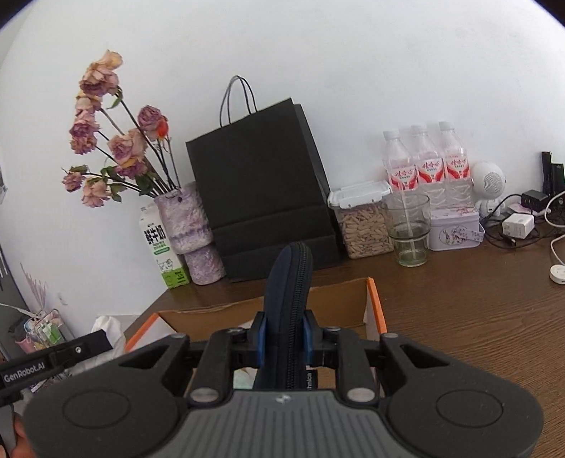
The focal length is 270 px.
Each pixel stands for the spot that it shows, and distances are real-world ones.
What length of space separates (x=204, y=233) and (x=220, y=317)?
27.2 cm

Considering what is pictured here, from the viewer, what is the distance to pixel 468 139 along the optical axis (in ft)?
1.466

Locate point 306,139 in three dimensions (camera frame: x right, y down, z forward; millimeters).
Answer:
(43, -162, 458)

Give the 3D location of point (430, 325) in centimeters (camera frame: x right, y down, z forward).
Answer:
(17.9, 11.2, 27.0)

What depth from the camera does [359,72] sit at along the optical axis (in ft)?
1.539

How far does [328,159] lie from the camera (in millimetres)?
552

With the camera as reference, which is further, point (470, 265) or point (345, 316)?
point (470, 265)

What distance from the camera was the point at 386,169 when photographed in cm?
48.3

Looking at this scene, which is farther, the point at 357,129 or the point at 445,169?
the point at 357,129

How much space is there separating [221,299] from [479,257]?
49.3cm

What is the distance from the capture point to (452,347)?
224mm

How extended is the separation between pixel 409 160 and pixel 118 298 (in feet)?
3.686

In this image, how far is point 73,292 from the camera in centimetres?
106.5

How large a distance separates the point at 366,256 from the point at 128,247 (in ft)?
2.481

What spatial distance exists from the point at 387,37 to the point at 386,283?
0.503 metres

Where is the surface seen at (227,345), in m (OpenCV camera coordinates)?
(-0.018, 0.037, 0.079)

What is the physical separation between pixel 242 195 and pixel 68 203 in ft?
2.879

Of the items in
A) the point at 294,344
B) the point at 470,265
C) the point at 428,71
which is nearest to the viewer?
the point at 294,344

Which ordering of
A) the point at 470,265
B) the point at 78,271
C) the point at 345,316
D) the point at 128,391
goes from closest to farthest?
the point at 128,391, the point at 345,316, the point at 470,265, the point at 78,271

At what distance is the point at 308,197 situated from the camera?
475 mm

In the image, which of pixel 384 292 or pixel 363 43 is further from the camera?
pixel 363 43

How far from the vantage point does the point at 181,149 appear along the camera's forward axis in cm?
62.9

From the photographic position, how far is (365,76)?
0.469 metres
